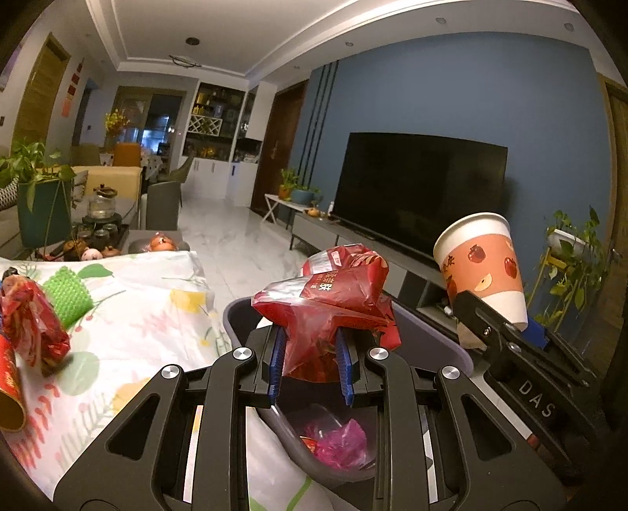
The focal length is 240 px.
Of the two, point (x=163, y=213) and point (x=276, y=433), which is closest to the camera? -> Point (x=276, y=433)
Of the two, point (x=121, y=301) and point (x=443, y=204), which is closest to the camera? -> Point (x=121, y=301)
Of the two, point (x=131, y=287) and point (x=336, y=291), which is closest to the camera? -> Point (x=336, y=291)
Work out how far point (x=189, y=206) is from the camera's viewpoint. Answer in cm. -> 344.1 cm
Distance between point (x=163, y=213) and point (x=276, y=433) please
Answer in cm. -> 199.9 cm
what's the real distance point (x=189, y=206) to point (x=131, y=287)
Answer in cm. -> 369.4 cm
